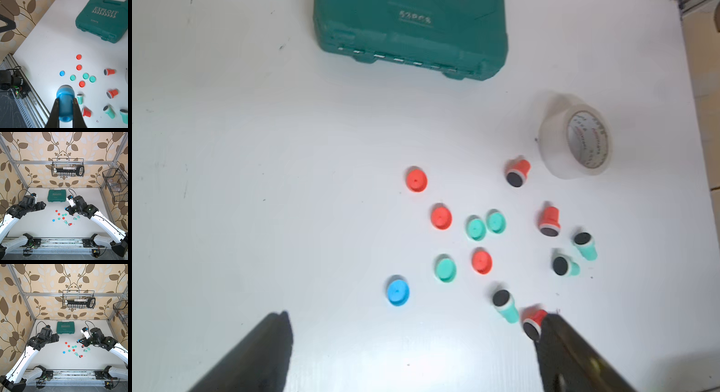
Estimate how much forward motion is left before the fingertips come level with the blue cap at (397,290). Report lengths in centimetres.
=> 18.6 cm forward.
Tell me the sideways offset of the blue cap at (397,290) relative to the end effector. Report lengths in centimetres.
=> That's 2.0 cm left.
